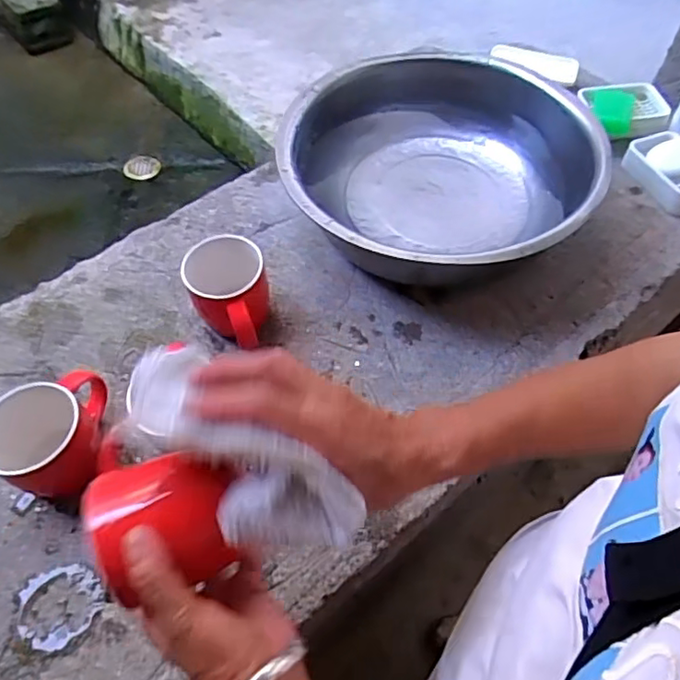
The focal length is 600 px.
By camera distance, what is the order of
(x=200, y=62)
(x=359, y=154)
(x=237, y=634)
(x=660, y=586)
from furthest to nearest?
(x=200, y=62), (x=359, y=154), (x=237, y=634), (x=660, y=586)

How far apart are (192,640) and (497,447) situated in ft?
0.67

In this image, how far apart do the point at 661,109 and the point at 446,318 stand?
51.0 centimetres

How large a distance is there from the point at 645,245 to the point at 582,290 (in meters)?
0.11

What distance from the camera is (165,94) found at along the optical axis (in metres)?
2.25

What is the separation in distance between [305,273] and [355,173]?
14.0 cm

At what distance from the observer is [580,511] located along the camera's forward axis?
0.34 meters

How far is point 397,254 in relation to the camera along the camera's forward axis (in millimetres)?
563

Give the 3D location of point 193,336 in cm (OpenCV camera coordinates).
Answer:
(-15.4, -0.4, 65.1)

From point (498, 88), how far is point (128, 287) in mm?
507

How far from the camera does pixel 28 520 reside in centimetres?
55.8

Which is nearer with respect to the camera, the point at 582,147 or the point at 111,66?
the point at 582,147

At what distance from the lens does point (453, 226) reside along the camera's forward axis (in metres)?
0.69

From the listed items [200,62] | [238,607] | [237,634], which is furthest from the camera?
[200,62]

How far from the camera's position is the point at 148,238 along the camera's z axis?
2.423 feet

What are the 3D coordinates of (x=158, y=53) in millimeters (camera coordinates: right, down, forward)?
(-638, -1010, 2135)

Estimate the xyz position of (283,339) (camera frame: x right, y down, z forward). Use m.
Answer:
(-0.059, -0.001, 0.644)

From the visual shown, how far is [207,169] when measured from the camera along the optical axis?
205.5 centimetres

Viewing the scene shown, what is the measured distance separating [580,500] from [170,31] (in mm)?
2307

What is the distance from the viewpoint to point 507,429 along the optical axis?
0.38 metres

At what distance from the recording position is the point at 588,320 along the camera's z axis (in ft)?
2.10

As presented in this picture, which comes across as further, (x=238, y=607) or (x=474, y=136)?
(x=474, y=136)

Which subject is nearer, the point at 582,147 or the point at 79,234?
the point at 582,147
